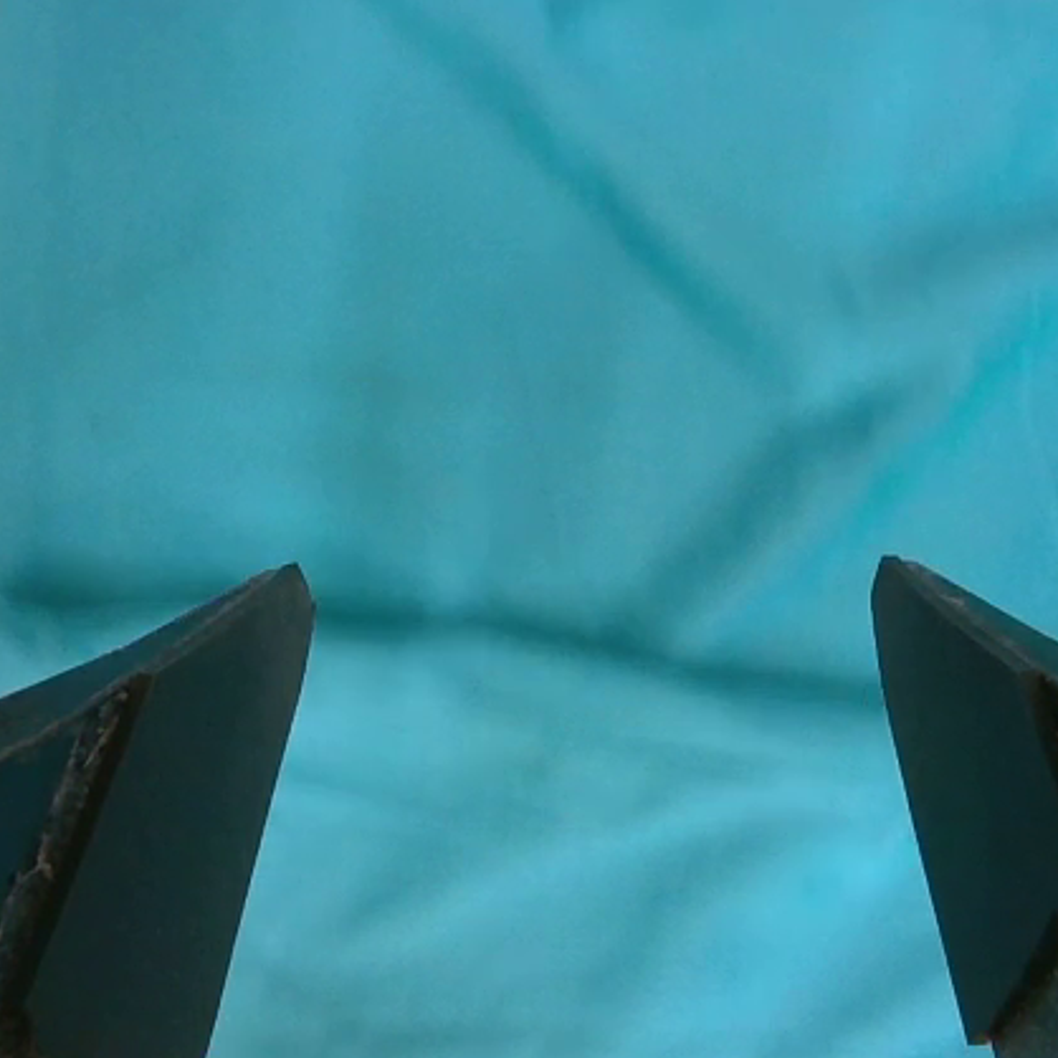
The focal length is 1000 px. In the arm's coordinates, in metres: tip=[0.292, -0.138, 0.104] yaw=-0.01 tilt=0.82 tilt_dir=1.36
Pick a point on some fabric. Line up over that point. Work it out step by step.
Fabric: at (570, 259)
Spot straight below the gripper: (510, 515)
Gap right in the picture ≈ 0.014 m
Gap up in the picture ≈ 0.060 m
Picture right, in the arm's axes = (cos(yaw), sin(yaw)) = (cos(-0.01), sin(-0.01)) = (1.000, -0.010)
Picture up, in the arm's axes = (-sin(yaw), cos(yaw)) = (0.010, 1.000)
Move = gap right × picture right + gap up × picture up = 0.014 × (1.000, -0.010) + 0.060 × (0.010, 1.000) = (0.015, 0.060) m
Target = tip + move = (0.292, -0.138) + (0.015, 0.060) = (0.307, -0.078) m
Length of the move = √(0.015² + 0.060²) = 0.062 m
Already lined up (within 0.02 m)? 0.062 ≥ 0.02, so no
